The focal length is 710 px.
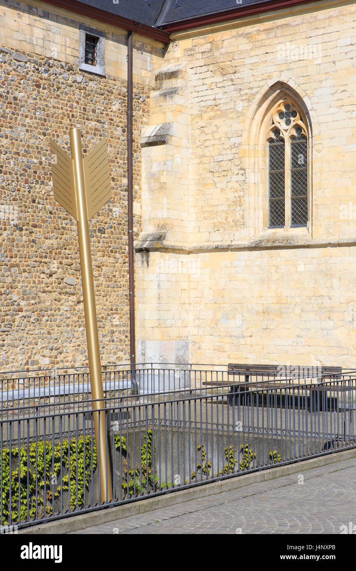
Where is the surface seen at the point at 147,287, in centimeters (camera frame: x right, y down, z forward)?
(-75, 5, 1742)

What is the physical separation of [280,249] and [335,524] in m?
10.7

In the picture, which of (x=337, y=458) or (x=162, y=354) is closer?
(x=337, y=458)

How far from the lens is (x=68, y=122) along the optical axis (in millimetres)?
16203

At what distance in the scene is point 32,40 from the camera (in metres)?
15.3

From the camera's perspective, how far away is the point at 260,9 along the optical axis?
55.3 ft

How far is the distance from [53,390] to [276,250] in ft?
19.8

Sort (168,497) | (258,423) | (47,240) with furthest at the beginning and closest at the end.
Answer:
(47,240) > (258,423) > (168,497)

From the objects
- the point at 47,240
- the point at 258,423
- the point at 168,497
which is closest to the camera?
the point at 168,497

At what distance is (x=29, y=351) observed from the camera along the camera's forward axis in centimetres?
1509

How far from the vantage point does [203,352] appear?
17828 mm

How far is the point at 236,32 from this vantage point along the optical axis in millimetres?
17484

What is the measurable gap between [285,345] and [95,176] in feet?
27.1

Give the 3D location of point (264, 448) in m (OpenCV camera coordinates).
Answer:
(1.14, 2.17, 9.47)

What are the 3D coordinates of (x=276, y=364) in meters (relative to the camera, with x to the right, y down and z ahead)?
(2.30, 1.84, 16.62)

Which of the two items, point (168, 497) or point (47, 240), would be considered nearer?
point (168, 497)

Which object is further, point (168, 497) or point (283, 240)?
point (283, 240)

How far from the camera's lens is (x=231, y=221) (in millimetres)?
17547

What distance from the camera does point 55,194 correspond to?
31.6 ft

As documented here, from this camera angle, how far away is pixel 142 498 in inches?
287

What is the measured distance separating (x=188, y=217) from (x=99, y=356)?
9.18m

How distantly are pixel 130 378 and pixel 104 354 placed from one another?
105 cm

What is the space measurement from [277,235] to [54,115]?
5.82 metres
